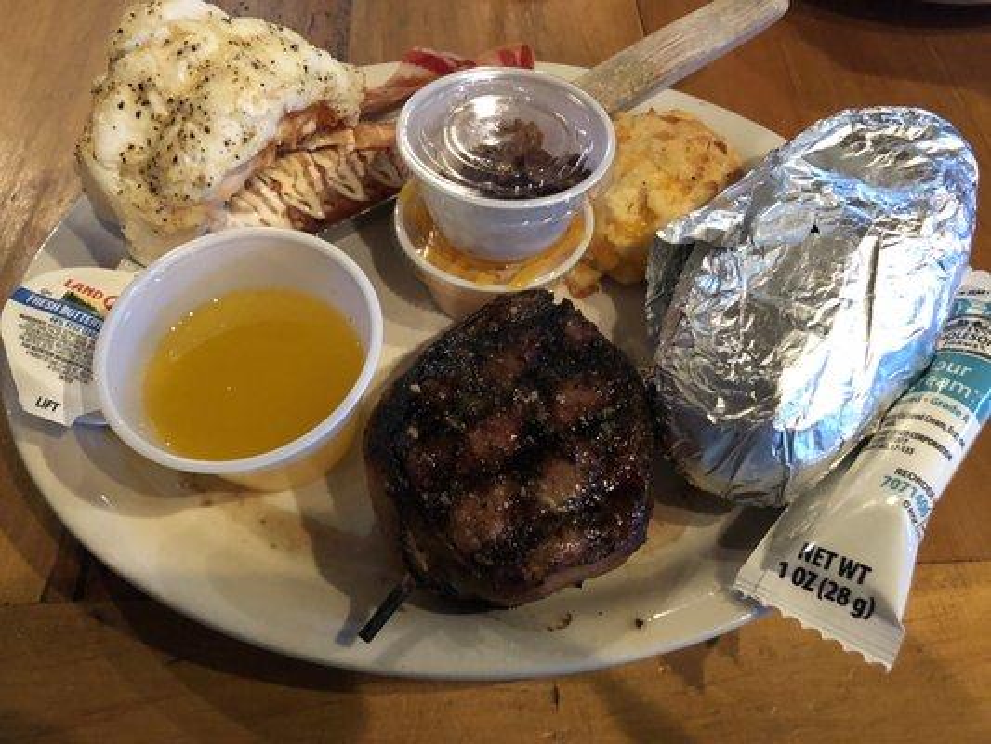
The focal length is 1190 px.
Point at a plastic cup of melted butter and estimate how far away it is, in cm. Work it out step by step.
Position in the image: (242, 358)
Endpoints: (101, 398), (380, 317)
Apparent size = √((380 − 101)² + (398 − 317)²) = 291 px
True size ≈ 7.2 cm
Depth = focal length × true size / apparent size = 1190 × 7.2 / 291 = 29.4 cm
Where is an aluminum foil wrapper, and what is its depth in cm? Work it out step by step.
Position in the image: (807, 298)
Endpoints: (688, 477), (930, 116)
Apparent size = √((930 − 688)² + (477 − 116)²) = 435 px
True size ≈ 10.2 cm
Depth = focal length × true size / apparent size = 1190 × 10.2 / 435 = 27.9 cm
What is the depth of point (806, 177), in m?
0.298
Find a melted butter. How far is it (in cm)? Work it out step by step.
Position in the image: (250, 372)
Endpoints: (147, 413), (354, 332)
Apparent size = √((354 − 147)² + (413 − 332)²) = 222 px
True size ≈ 5.5 cm
Depth = focal length × true size / apparent size = 1190 × 5.5 / 222 = 29.5 cm
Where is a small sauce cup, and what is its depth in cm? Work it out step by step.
Position in the image: (209, 283)
Endpoints: (93, 372), (380, 309)
Apparent size = √((380 − 93)² + (372 − 309)²) = 294 px
True size ≈ 7.2 cm
Depth = focal length × true size / apparent size = 1190 × 7.2 / 294 = 29.1 cm
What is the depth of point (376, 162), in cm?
33.9
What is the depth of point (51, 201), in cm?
35.9
